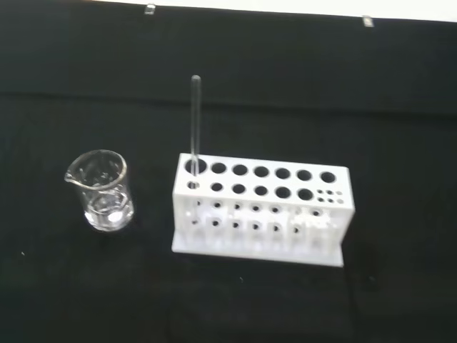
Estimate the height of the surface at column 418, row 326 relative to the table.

0.0 centimeters

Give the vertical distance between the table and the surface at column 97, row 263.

0.0 centimeters

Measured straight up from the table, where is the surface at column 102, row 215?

3.8 centimeters

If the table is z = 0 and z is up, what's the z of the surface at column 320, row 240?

2.6 centimeters

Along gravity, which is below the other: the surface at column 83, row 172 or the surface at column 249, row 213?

the surface at column 249, row 213

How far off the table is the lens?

52.1 centimeters

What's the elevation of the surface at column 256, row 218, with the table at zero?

4.1 centimeters

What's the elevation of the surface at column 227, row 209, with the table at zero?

6.5 centimeters

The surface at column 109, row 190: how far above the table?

8.6 centimeters

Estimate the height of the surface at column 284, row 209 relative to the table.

7.5 centimeters

